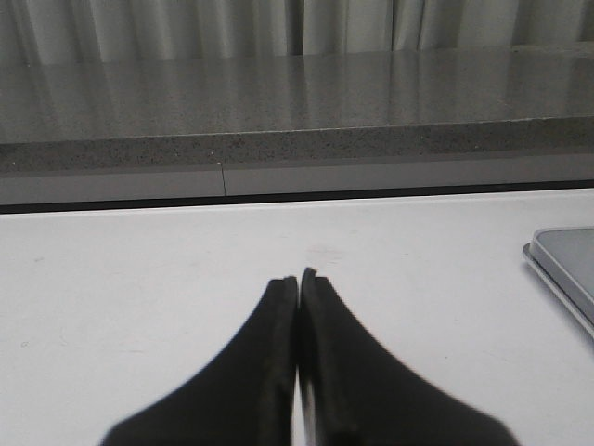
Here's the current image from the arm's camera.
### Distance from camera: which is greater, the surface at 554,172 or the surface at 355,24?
The surface at 355,24.

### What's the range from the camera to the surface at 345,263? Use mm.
~457 millimeters.

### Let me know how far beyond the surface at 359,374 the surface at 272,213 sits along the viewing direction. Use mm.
~486 millimeters.

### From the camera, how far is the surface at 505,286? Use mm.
~413 millimeters.

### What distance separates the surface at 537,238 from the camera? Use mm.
~416 millimeters.

